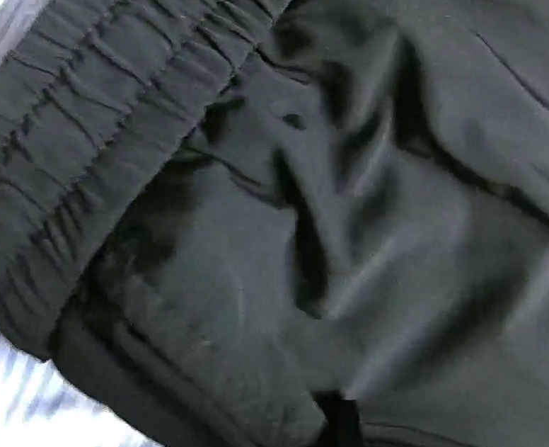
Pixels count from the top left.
Prompt: Say whether the gathered elastic waistband at pixel x=120, y=78 is located less than 4 centimetres from the camera that shot this.
Response: Nope

Prompt: what depth is point x=364, y=268 at
Response: 10.8 centimetres

Prompt: point x=467, y=139 further from lens than point x=82, y=157
Response: Yep

Prompt: At what distance from the camera does point x=88, y=178 appear?
Response: 9.2 centimetres

Prompt: Checking: how far is point x=25, y=271 from my camera right now?
Response: 9.0 centimetres

Prompt: Depth to point x=239, y=13, please.
Response: 9.7 centimetres

Prompt: Distance, the gathered elastic waistband at pixel x=120, y=78 to point x=82, y=157?
Response: 2.0 centimetres

Prompt: How far is point x=310, y=360 from where the picture was taken?
Response: 10.5 centimetres

